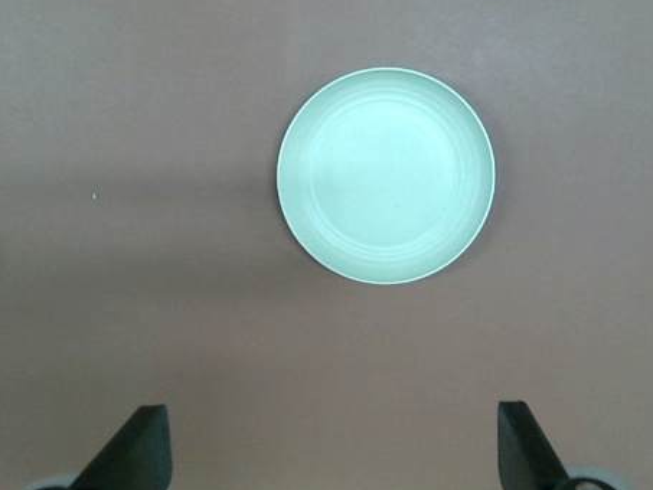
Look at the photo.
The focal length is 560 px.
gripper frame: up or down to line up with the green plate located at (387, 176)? up
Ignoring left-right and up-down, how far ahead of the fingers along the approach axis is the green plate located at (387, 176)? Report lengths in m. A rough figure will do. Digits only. 0.43
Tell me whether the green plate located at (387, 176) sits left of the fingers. nope
